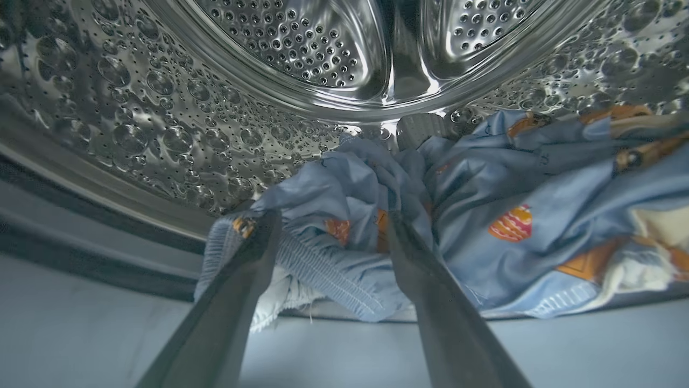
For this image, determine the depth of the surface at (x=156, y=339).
About 12.2 centimetres from the camera.
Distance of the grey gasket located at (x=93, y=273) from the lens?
It's roughly 11.5 centimetres from the lens.
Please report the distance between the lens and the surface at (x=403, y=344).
14.1 centimetres, roughly.
